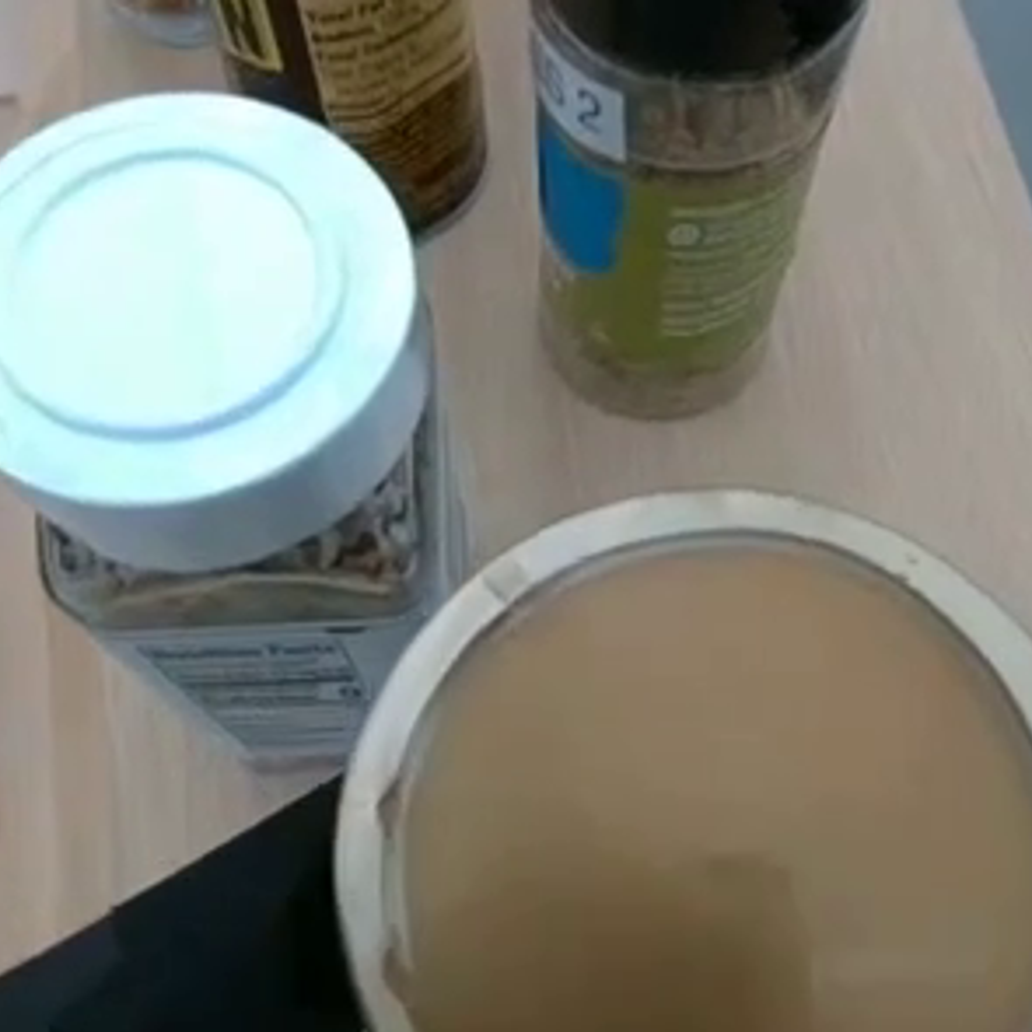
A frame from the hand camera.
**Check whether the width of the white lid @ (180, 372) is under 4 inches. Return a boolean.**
True

